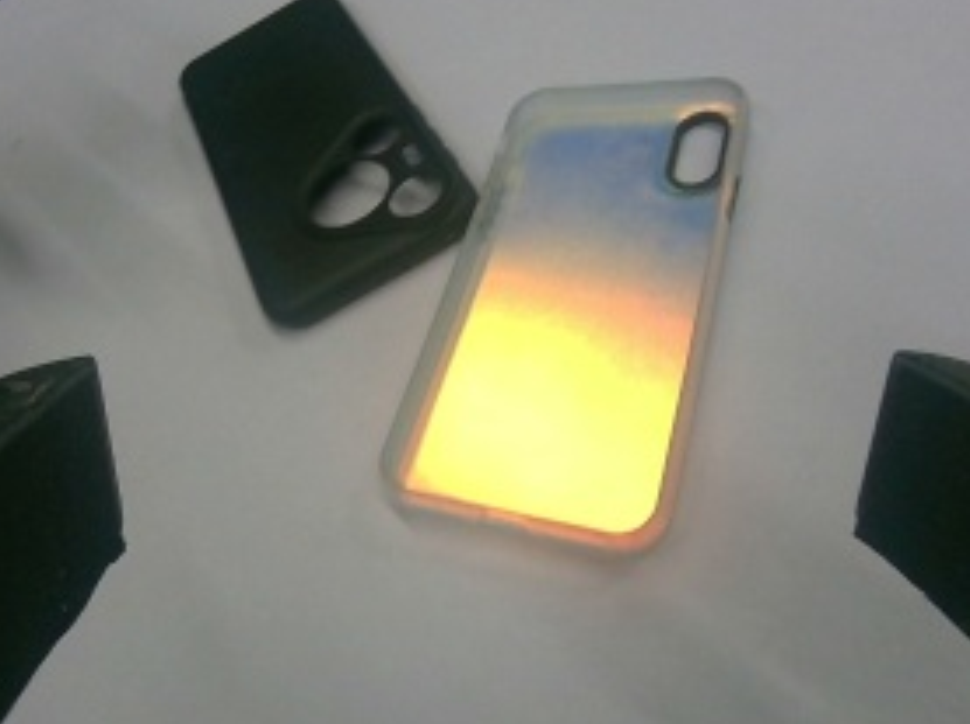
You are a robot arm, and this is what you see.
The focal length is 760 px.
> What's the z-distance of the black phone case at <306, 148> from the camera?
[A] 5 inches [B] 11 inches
[B] 11 inches
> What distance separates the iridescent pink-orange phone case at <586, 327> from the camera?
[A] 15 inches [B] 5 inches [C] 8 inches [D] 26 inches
[C] 8 inches
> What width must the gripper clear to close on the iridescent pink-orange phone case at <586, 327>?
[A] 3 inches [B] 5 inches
[A] 3 inches
